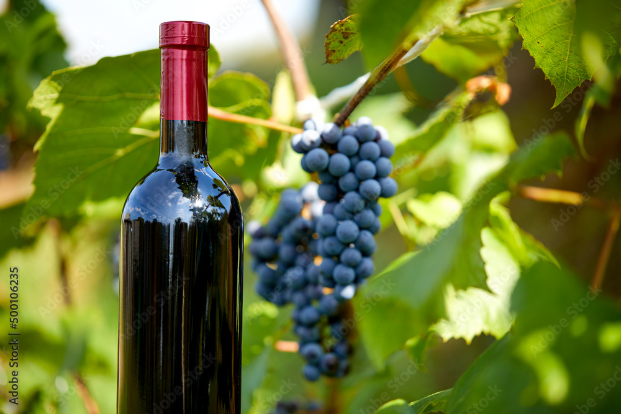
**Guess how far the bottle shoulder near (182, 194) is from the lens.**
0.34 m.

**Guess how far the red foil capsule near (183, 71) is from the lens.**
0.34 m.

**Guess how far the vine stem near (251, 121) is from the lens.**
0.45 m.

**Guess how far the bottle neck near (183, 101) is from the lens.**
0.35 m.

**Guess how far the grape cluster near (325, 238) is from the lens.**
0.43 m.

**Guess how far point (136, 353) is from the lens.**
0.35 m.

